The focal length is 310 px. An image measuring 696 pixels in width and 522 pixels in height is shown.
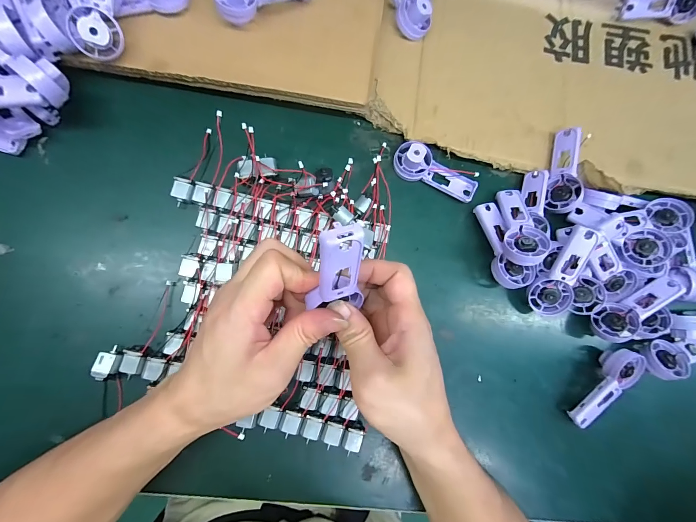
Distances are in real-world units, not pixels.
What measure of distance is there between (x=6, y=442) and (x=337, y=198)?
351mm

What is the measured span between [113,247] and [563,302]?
451mm

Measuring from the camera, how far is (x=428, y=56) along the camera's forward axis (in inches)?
14.24

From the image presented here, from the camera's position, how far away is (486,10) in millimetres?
382

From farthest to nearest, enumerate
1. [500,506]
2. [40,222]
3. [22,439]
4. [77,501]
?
[40,222] > [22,439] > [500,506] > [77,501]

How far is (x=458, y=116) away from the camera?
35.1 cm

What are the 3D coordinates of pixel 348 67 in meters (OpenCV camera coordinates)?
(0.000, -0.201, 0.325)

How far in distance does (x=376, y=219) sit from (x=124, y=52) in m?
0.29

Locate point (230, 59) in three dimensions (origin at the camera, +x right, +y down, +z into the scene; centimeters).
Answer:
(-11.6, -19.9, 31.0)

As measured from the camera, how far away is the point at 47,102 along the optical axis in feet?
0.90

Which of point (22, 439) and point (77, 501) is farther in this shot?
point (22, 439)

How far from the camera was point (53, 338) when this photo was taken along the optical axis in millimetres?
285

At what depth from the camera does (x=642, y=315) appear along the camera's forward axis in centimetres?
31.7

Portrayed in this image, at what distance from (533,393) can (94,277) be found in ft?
1.48

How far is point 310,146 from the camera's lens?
0.34m

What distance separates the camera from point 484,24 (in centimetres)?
38.0

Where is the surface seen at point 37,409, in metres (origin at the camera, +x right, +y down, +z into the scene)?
(-0.265, 0.127, 0.268)

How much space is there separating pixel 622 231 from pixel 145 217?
0.48 metres

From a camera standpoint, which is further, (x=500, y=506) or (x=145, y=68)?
(x=145, y=68)

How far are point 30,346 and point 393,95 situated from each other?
42.7cm

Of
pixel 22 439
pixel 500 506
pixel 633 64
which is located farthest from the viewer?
pixel 633 64

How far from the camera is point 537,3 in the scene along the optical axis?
0.39m

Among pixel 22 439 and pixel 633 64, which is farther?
pixel 633 64
